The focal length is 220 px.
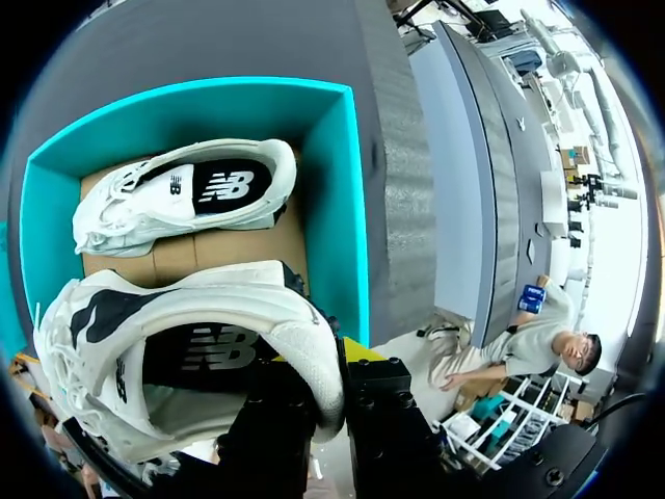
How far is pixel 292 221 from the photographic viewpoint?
0.278m

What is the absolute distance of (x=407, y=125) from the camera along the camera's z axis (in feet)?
1.125

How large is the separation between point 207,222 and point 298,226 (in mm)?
135

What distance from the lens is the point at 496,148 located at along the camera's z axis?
49.5 centimetres

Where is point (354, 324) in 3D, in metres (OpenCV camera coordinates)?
(0.021, 0.061, 0.183)

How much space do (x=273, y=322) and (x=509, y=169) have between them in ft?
2.825

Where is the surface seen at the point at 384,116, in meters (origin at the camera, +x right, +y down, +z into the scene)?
(0.095, -0.242, 0.323)

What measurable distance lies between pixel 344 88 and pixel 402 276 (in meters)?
0.305

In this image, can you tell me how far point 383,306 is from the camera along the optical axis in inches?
14.03

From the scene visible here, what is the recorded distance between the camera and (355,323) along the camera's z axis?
0.182 m

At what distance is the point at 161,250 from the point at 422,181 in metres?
0.431

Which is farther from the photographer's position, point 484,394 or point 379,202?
point 484,394

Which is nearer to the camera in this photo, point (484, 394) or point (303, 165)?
point (303, 165)

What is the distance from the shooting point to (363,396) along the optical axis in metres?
0.068

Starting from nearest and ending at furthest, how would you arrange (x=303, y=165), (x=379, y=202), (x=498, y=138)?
(x=303, y=165) < (x=379, y=202) < (x=498, y=138)

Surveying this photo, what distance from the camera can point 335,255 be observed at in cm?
20.6

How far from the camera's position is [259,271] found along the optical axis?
13.9cm

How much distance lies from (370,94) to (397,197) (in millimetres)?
194

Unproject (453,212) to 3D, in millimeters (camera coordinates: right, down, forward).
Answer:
(418, -144, 657)

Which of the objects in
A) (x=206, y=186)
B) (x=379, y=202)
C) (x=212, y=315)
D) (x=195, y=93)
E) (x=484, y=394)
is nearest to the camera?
(x=212, y=315)

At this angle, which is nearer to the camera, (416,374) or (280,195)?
(280,195)

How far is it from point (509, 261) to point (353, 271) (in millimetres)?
714

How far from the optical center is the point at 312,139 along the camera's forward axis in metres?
0.230
